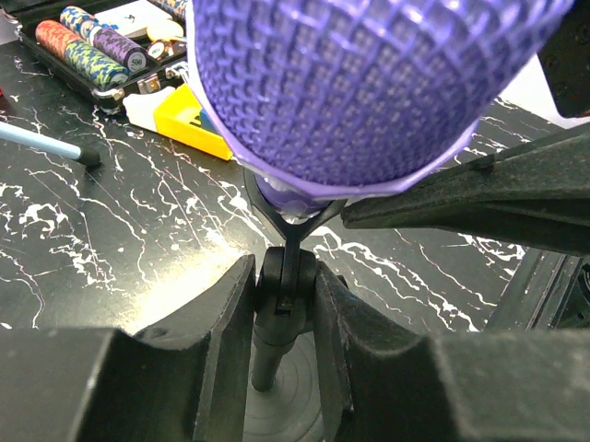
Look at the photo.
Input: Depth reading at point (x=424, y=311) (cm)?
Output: Maybe 32.4 cm.
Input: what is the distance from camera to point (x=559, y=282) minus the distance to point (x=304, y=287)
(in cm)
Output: About 22.8 cm.
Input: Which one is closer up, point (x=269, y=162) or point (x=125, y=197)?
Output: That would be point (x=269, y=162).
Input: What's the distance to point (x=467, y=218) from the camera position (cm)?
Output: Roughly 11.0 cm.
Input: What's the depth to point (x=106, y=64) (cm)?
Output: Roughly 42.2 cm.
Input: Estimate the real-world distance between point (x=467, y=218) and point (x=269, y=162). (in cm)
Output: About 6.9 cm, straight-line.
